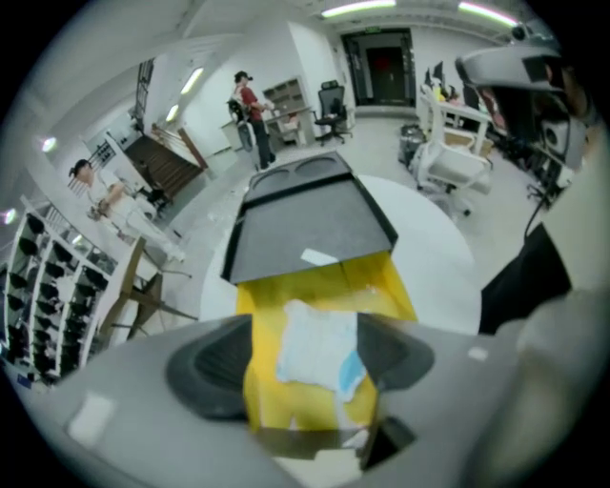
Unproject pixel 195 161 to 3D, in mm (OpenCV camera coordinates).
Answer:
(-3068, -2347, 3078)

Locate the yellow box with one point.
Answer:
(381,287)

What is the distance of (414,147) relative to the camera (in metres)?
1.165

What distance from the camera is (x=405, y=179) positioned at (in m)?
1.265

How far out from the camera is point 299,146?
2.475 metres

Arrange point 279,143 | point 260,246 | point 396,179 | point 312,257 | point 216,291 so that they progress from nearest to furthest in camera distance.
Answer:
1. point 312,257
2. point 260,246
3. point 216,291
4. point 396,179
5. point 279,143

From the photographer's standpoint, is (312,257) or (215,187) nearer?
(312,257)

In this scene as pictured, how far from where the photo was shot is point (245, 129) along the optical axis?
5.626 feet

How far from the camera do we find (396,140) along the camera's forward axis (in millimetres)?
1889

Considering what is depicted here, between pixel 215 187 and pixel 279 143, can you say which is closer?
pixel 215 187

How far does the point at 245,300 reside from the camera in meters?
0.173

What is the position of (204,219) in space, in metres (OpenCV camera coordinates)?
(-1.544, -0.391, 1.902)

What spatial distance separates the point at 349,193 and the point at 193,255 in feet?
6.342

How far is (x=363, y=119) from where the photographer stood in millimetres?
3129

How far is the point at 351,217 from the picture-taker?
0.174 m

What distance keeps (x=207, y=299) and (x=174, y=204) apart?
10.540 ft

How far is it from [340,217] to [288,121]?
290.8cm

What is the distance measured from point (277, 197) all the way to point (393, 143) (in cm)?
271.4
